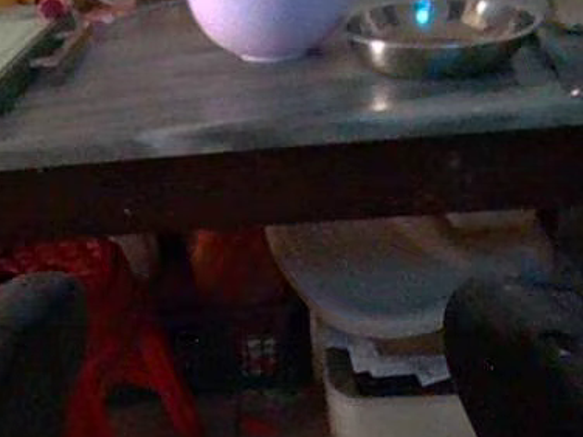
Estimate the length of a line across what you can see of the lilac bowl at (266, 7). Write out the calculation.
Real span ≈ 12.4 cm
Endpoints: (190, 15), (354, 0)
Apparent span = √((354 - 190)² + (15 - 0)²) = 165 px
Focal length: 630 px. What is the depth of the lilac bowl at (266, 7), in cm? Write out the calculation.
Depth = focal length · real span / apparent span = 630 · 12.4 / 165 = 47.3 cm
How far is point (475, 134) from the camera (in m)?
0.39
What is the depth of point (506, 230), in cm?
94.1
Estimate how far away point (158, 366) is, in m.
0.92
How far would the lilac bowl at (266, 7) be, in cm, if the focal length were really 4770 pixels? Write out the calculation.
Depth = focal length · real span / apparent span = 4770 · 12.4 / 165 = 358.5 cm
